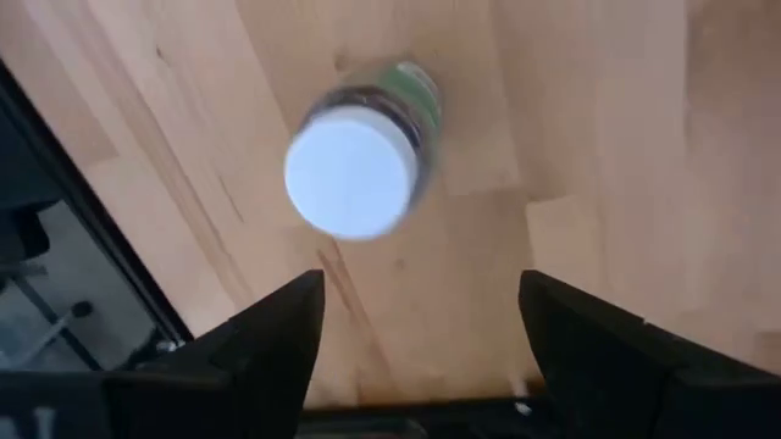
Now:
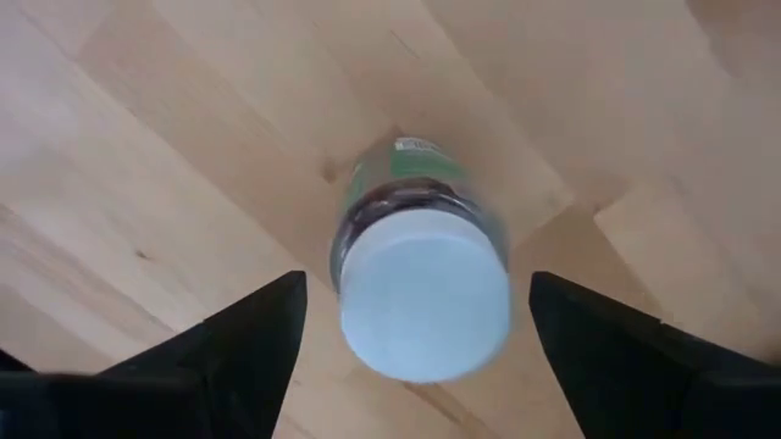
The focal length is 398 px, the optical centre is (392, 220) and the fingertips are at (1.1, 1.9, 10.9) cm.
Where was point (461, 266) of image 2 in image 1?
[383, 162]
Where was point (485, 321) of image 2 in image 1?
[382, 207]
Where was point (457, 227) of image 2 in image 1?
[394, 135]
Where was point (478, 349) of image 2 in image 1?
[371, 225]
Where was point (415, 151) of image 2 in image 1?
[409, 77]
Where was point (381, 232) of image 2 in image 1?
[344, 113]
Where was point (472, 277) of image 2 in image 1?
[387, 173]
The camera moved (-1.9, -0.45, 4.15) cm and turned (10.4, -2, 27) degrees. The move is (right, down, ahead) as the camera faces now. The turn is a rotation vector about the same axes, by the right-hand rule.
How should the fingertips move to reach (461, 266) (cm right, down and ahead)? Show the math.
Match in image 1: (383, 162)
Lens distortion: small
Without the rotation = (383, 162) rotated by (-10.4, 2, -27) degrees = (388, 239)
Parallax in x = 388 - 461 = -73 px
Pixels from centre = 388 - 392 = -4 px
Depth = (focal length * move right - pixels from centre * move ahead) / parallax = (398 * (-1.9) - (-4) * 4.15) / (-73) = (-756.2 - (-16.6)) / (-73) = -739.6 / (-73) = 10.1 cm
Right of the camera = (x - centre x) * depth / focal length = (461 - 392) * 10.1 / 398 = 1.8 cm
Down from the camera = (y - centre y) * depth / focal length = (266 - 220) * 10.1 / 398 = 1.2 cm
From the fingertips = (right, down, depth) - fingertips = (1.8, 1.2, 10.1) - (1.1, 1.9, 10.9) = (0.7, -0.7, -0.8) cm
Is that point where the fingertips would close? yes
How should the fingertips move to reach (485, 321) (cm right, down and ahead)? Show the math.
Match in image 1: (382, 207)
Lens distortion: small
Without the rotation = (382, 207) rotated by (-10.4, 2, -27) degrees = (407, 280)
Parallax in x = 407 - 485 = -78 px
Pixels from centre = 407 - 392 = 15 px
Depth = (focal length * move right - pixels from centre * move ahead) / parallax = (398 * (-1.9) - 15 * 4.15) / (-78) = (-756.2 - 62.25) / (-78) = -818.45 / (-78) = 10.5 cm
Right of the camera = (x - centre x) * depth / focal length = (485 - 392) * 10.5 / 398 = 2.5 cm
Down from the camera = (y - centre y) * depth / focal length = (321 - 220) * 10.5 / 398 = 2.7 cm
From the fingertips = (right, down, depth) - fingertips = (2.5, 2.7, 10.5) - (1.1, 1.9, 10.9) = (1.4, 0.8, -0.4) cm
Is that point where the fingertips would close? yes
